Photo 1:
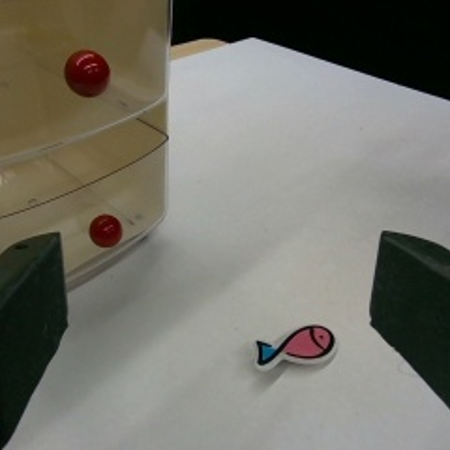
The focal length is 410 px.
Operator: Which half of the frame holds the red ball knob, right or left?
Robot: Left.
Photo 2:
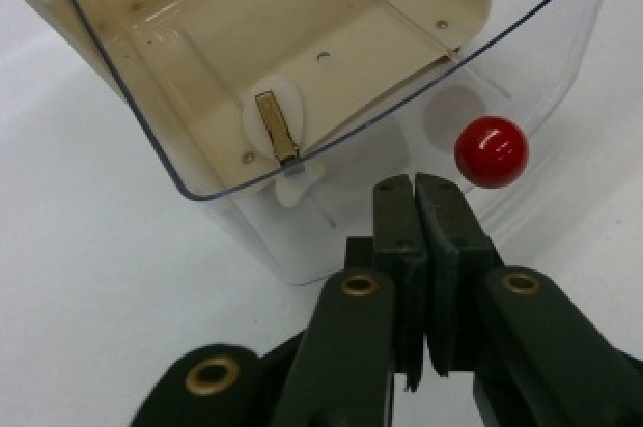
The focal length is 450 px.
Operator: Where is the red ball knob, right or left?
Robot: Right.
